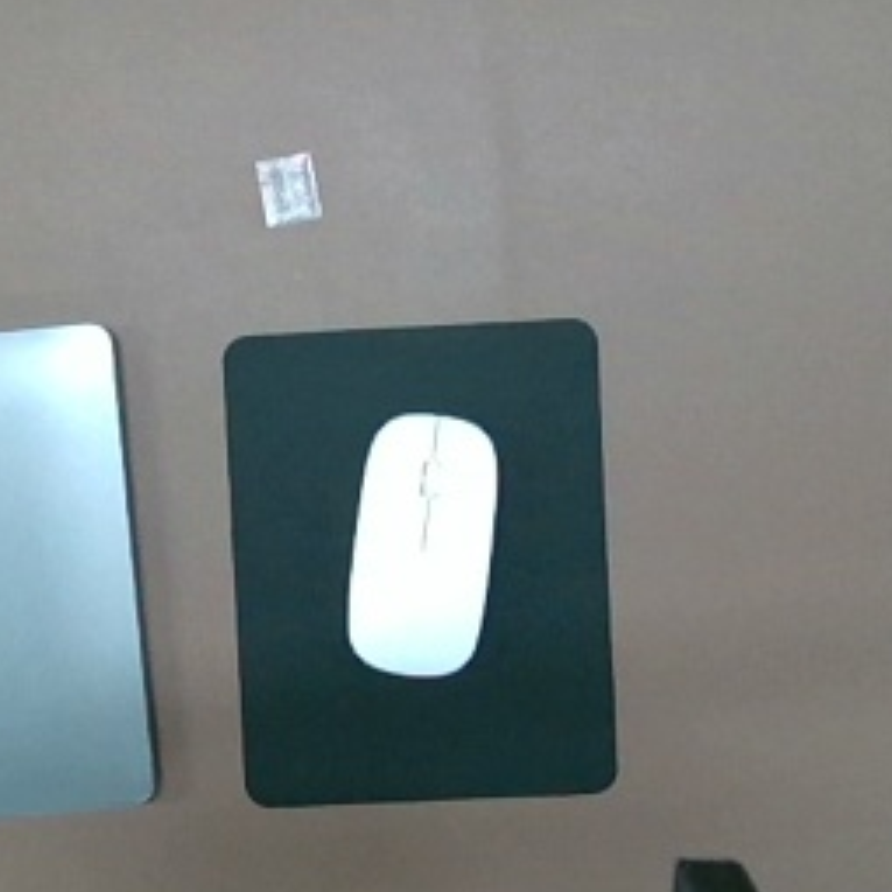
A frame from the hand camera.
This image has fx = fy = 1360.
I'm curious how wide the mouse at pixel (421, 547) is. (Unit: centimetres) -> About 5.8 cm
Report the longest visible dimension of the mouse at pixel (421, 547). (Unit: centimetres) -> About 11.4 cm
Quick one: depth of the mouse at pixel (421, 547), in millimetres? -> About 575 mm
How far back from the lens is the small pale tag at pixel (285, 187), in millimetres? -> About 593 mm
